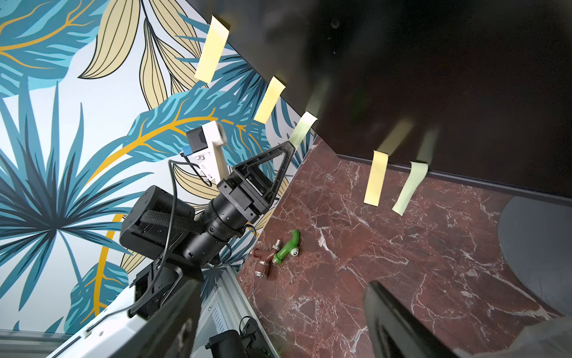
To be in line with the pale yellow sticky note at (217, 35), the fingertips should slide 7 centimetres left.
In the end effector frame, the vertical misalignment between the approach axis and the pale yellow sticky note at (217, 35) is 12 centimetres up.
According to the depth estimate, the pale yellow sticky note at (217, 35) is 21 centimetres from the camera.
